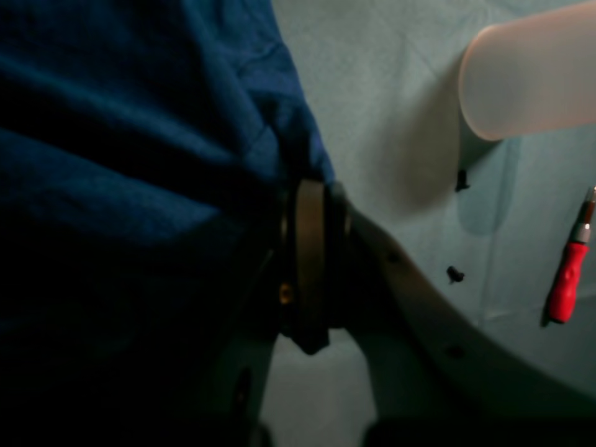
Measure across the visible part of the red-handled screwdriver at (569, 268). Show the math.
Real span ≈ 14.8 cm
Edges: (557, 321), (589, 189)
Span in the image = √((589 - 557)² + (321 - 189)²) = 136 px
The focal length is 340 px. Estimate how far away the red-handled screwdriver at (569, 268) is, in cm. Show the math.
Depth = focal length · real span / span in the image = 340 · 14.8 / 136 = 37.0 cm
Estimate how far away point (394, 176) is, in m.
0.24
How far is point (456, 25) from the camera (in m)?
0.24
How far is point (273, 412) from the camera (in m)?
0.22
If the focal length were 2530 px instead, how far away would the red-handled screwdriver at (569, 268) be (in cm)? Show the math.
Depth = focal length · real span / span in the image = 2530 · 14.8 / 136 = 275.3 cm
